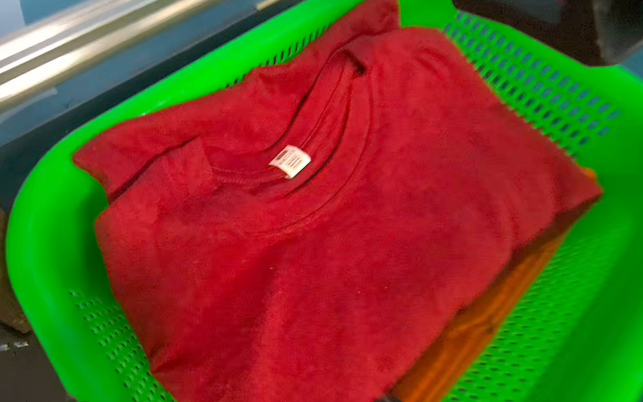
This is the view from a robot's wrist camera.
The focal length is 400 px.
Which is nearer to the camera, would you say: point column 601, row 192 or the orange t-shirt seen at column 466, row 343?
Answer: the orange t-shirt seen at column 466, row 343
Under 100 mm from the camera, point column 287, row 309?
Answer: no
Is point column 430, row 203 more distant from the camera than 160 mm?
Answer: yes
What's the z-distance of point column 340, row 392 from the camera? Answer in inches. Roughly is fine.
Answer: about 9 in
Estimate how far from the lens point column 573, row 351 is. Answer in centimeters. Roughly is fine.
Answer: about 24 cm
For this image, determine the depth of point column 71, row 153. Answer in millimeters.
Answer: about 195 mm
